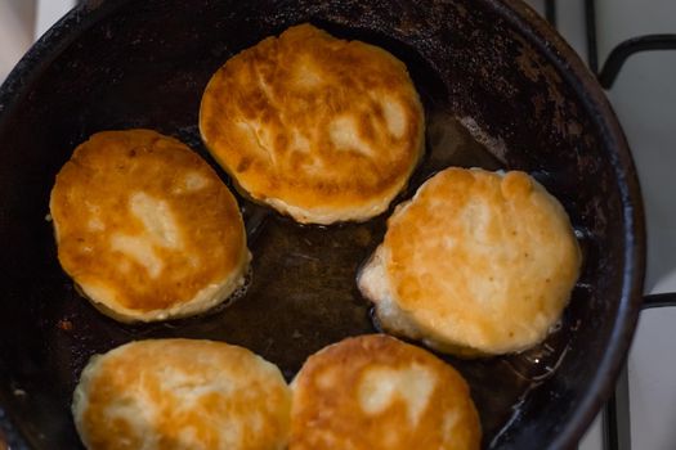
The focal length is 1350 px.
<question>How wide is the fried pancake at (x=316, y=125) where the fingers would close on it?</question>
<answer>The fried pancake at (x=316, y=125) is approximately 85mm in width.</answer>
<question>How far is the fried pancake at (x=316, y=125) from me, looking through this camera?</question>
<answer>The distance between the lens and the fried pancake at (x=316, y=125) is 507mm.</answer>
